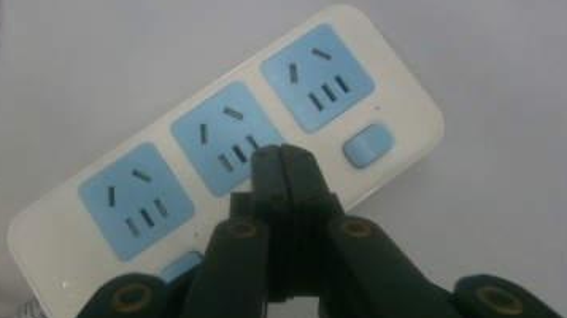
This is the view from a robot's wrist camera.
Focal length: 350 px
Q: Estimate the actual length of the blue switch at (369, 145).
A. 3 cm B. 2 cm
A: B
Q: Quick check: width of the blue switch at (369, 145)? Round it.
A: 1 cm
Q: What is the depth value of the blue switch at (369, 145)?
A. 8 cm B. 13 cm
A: B
